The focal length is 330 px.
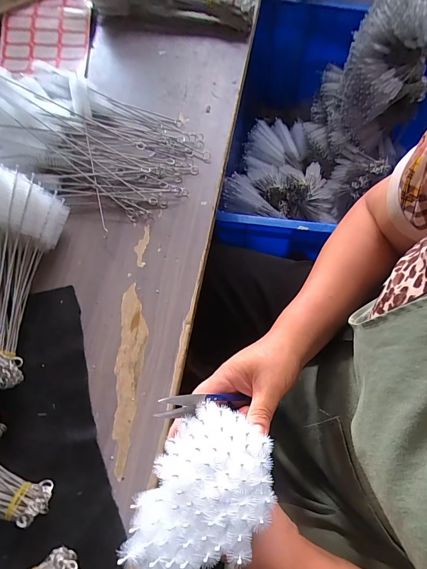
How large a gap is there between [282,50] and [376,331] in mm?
884

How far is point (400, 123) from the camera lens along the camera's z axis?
0.73 metres

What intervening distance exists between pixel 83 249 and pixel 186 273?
0.395 ft

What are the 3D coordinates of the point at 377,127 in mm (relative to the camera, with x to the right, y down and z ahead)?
(340, -304, 716)

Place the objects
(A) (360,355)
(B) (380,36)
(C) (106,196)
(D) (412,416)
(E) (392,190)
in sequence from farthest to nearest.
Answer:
(B) (380,36) → (C) (106,196) → (E) (392,190) → (A) (360,355) → (D) (412,416)

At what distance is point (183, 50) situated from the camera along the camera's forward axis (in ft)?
1.78

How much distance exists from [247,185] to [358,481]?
1.718 feet

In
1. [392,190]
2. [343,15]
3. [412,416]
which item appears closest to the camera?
[412,416]

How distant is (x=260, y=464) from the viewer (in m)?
0.22

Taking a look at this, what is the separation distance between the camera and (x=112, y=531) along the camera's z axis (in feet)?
0.85

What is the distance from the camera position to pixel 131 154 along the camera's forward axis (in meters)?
0.44

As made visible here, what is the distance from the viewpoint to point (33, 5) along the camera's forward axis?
0.57 metres

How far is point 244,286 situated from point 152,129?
0.759 ft

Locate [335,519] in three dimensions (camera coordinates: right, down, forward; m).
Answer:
(0.141, 0.272, 0.317)

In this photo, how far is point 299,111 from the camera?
1.03 meters

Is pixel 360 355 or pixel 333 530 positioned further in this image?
pixel 333 530

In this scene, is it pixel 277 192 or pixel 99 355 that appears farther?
pixel 277 192

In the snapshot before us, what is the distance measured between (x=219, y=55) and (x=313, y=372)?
460 millimetres

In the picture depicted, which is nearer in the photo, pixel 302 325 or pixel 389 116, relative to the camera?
pixel 302 325

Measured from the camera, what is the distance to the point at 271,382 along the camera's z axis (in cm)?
27.7

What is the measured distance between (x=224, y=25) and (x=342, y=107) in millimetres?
338

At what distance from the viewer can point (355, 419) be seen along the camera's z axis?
238mm

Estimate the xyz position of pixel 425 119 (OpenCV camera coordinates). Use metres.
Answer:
(0.453, -0.332, 0.735)
